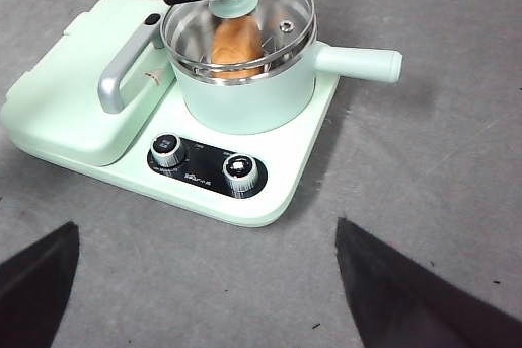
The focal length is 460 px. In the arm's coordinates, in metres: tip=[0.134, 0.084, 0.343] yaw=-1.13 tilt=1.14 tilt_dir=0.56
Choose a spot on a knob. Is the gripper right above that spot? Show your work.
Knob: pixel (240, 167)
Where the gripper would land: below the image
Error right in the image ≈ -0.025 m
Error up in the image ≈ 0.213 m
Image right, in the arm's axes = (cos(yaw), sin(yaw)) = (cos(-1.13), sin(-1.13)) = (0.427, -0.904)
Image up, in the arm's axes = (-sin(yaw), cos(yaw)) = (0.904, 0.427)
Move = error right × image right + error up × image up = -0.025 × (0.427, -0.904) + 0.213 × (0.904, 0.427) = (0.182, 0.114) m
Goal = tip + move = (0.134, 0.084) + (0.182, 0.114) = (0.316, 0.198) m
Length of the move = √(0.182² + 0.114²) = 0.215 m
Lined up (within 0.02 m)? 0.215 ≥ 0.02, so no
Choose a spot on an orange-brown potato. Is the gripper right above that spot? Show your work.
Orange-brown potato: pixel (237, 37)
Where the gripper would land: below the image
Error right in the image ≈ -0.010 m
Error up in the image ≈ 0.321 m
Image right, in the arm's axes = (cos(yaw), sin(yaw)) = (cos(-1.13), sin(-1.13)) = (0.427, -0.904)
Image up, in the arm's axes = (-sin(yaw), cos(yaw)) = (0.904, 0.427)
Move = error right × image right + error up × image up = -0.010 × (0.427, -0.904) + 0.321 × (0.904, 0.427) = (0.286, 0.146) m
Goal = tip + move = (0.134, 0.084) + (0.286, 0.146) = (0.420, 0.230) m
Length of the move = √(0.286² + 0.146²) = 0.321 m
Lined up (within 0.02 m)? 0.321 ≥ 0.02, so no
